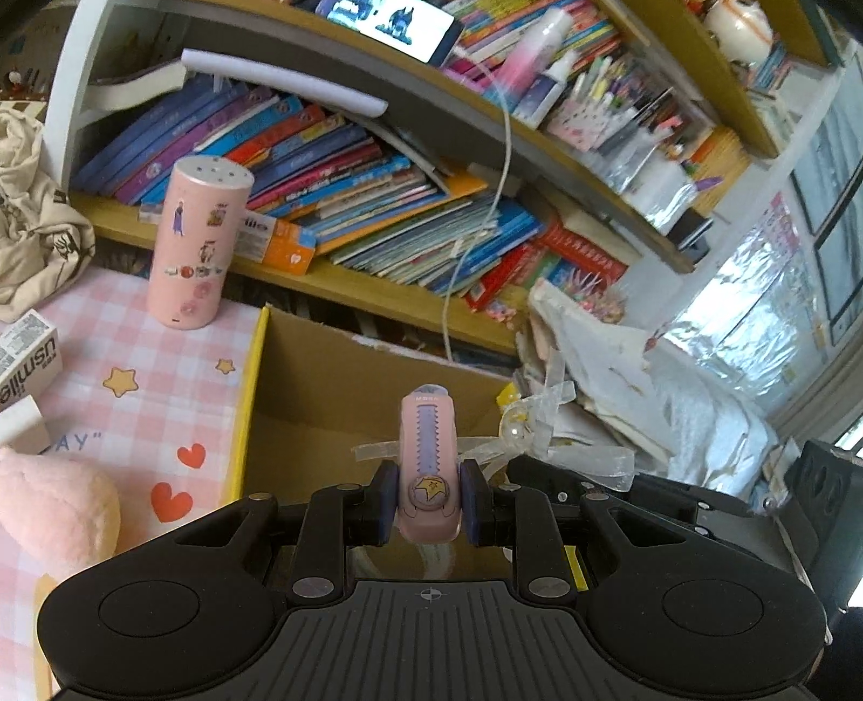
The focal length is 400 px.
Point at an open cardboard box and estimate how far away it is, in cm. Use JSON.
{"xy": [323, 389], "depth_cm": 34.3}
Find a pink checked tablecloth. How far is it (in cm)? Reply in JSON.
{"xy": [135, 345], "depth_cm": 31.6}
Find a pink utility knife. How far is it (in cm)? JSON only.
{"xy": [428, 459], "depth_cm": 13.3}
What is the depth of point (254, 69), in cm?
26.2
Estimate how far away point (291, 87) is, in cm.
28.7
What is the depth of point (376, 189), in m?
0.478
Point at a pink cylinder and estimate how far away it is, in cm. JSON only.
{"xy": [197, 237], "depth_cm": 30.4}
